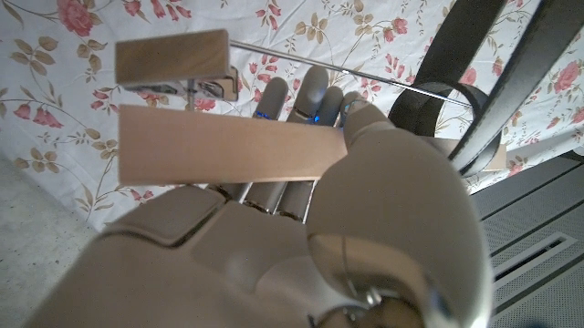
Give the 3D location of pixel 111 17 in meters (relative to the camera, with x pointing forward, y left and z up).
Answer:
(0.342, 0.310, 0.239)

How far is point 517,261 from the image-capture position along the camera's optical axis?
1.14m

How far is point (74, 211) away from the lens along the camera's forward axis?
17.43 inches

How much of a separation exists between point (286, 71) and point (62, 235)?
2.148 ft

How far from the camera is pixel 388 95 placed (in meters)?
0.51

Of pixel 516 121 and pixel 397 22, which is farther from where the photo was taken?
pixel 516 121

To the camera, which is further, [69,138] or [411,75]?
[411,75]

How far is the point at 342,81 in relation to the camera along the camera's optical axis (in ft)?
1.55

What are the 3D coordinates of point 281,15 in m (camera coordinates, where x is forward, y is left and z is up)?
(0.399, 0.028, 0.282)

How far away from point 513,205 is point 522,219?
95 mm

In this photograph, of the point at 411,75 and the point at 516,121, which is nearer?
the point at 411,75

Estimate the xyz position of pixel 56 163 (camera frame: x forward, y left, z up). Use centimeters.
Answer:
(39.9, 47.0, 1.4)

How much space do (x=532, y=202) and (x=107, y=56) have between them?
213.5 cm

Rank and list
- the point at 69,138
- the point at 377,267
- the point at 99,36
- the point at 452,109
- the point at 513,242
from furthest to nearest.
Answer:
the point at 513,242 > the point at 452,109 > the point at 69,138 > the point at 99,36 > the point at 377,267

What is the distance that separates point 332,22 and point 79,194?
2.078 feet

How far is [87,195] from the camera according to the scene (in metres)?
0.44

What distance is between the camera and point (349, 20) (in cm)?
43.0

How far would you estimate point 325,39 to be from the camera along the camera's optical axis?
43.2cm

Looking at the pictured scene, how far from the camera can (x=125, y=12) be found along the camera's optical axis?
0.34m

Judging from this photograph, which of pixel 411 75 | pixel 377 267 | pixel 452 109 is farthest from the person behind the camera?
pixel 452 109

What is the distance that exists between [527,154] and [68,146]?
1273 mm

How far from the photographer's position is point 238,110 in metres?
0.45

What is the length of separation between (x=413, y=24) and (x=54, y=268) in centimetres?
96.1
